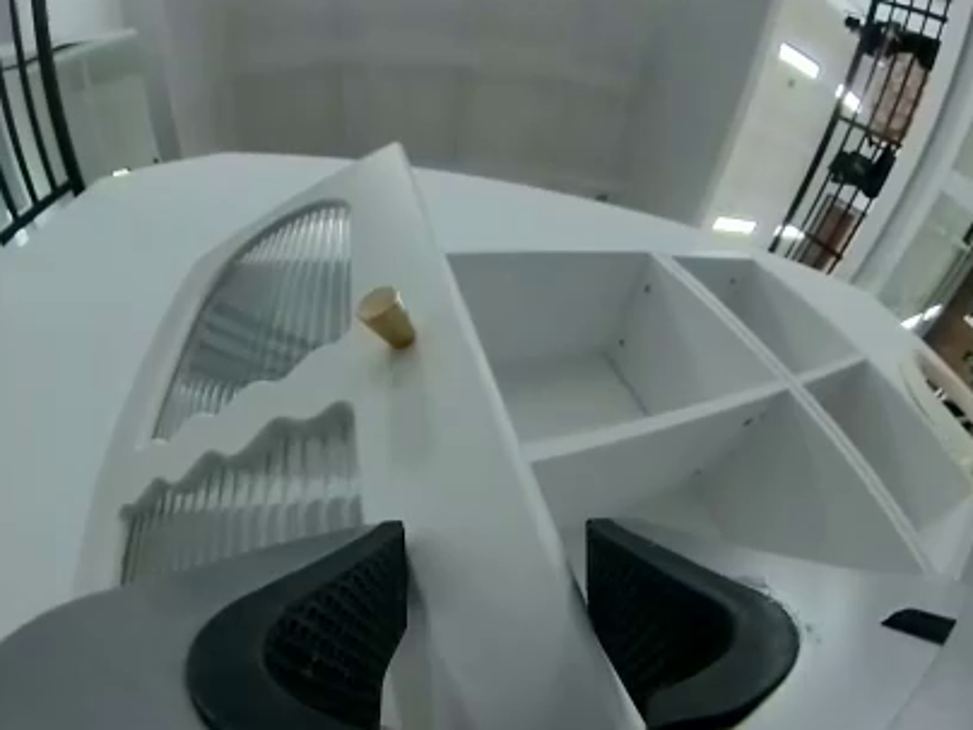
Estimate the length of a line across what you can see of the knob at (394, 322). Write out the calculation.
Real size ≈ 2.3 cm
Opposite edges: (367, 295), (413, 341)
Size in pixels = √((413 − 367)² + (341 − 295)²) = 65 px
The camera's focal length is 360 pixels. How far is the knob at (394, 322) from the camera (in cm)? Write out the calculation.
Depth = focal length × real size ÷ size in pixels = 360 × 2.3 ÷ 65 = 12.7 cm
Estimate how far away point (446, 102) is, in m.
3.584
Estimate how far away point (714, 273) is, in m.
0.620
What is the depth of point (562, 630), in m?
0.075
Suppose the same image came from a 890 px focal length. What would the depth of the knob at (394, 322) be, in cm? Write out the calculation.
Depth = focal length × real size ÷ size in pixels = 890 × 2.3 ÷ 65 = 31.5 cm
